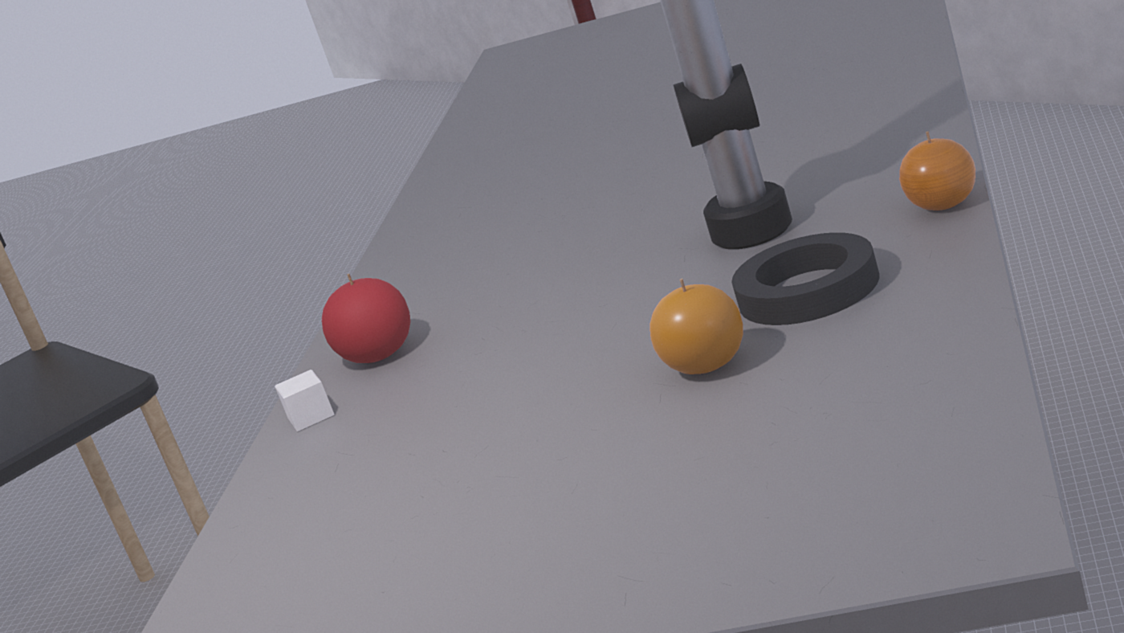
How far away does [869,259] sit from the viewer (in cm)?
139.0

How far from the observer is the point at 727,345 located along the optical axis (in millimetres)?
1322

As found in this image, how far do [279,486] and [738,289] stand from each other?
1.299ft

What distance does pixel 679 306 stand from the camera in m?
1.322

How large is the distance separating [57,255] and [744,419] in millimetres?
4221

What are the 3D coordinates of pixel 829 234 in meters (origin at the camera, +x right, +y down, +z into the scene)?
(0.221, -0.068, 1.459)

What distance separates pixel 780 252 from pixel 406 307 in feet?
1.110

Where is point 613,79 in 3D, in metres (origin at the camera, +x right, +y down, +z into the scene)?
(0.063, -0.290, 2.171)

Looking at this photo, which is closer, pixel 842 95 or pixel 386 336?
pixel 386 336

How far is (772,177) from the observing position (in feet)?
5.553

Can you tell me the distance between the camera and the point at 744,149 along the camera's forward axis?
1532 millimetres

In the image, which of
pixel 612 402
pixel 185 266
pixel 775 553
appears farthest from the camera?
pixel 185 266

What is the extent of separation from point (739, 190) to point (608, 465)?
1.223 ft

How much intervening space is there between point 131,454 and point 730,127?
2.375 meters

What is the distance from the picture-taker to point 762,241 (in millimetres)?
1544

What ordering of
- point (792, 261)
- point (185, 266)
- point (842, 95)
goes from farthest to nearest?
point (185, 266), point (842, 95), point (792, 261)

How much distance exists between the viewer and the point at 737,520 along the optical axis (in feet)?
3.743

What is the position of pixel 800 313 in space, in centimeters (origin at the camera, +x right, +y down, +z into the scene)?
(18.6, -0.2, 137.6)

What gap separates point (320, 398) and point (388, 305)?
10.9 cm

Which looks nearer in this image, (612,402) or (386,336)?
(612,402)

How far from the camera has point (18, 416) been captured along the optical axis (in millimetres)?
2638

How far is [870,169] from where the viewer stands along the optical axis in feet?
5.352
